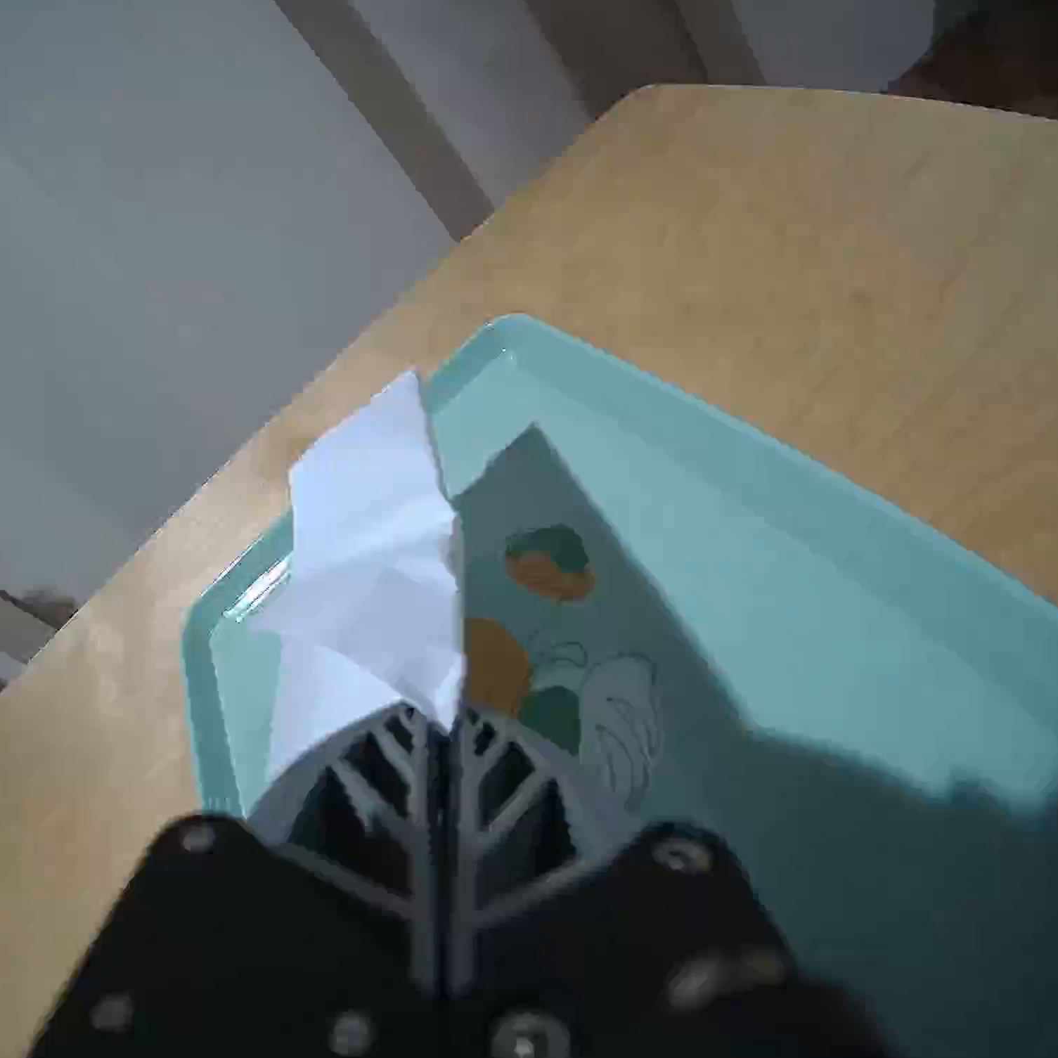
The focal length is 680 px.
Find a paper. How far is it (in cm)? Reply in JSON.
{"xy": [365, 616], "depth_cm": 15.3}
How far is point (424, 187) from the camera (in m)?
1.47
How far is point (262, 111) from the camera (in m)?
1.12
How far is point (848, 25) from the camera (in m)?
1.41
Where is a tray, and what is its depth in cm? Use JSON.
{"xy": [977, 819], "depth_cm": 13.2}
